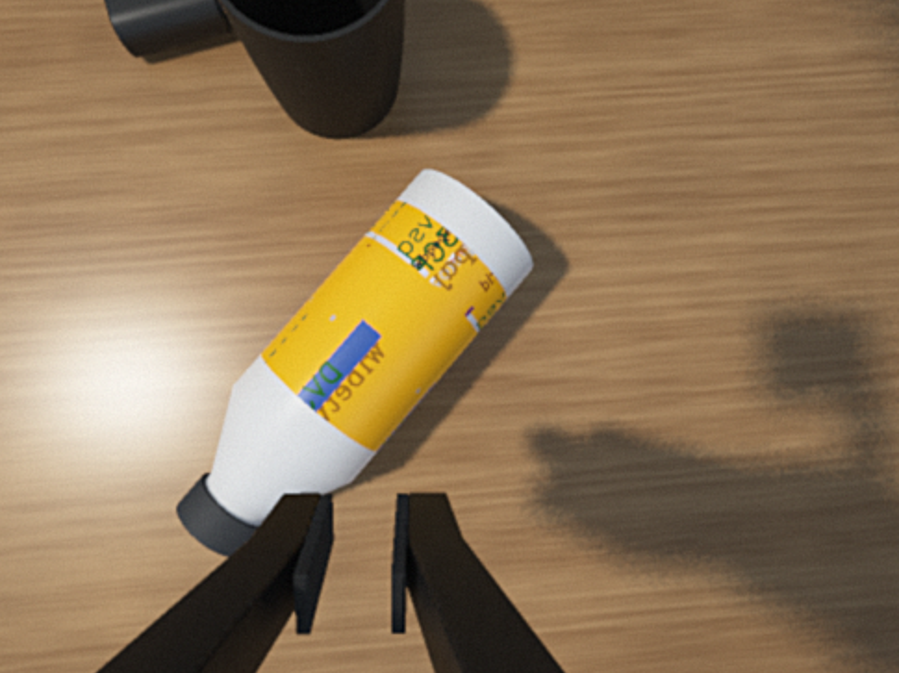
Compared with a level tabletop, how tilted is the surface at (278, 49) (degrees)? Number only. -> 90
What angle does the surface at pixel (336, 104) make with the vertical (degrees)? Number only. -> 3
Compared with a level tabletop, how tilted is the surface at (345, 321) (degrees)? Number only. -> 19
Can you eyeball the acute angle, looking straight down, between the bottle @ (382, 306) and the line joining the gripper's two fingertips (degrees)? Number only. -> 50
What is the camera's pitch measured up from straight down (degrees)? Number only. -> 5
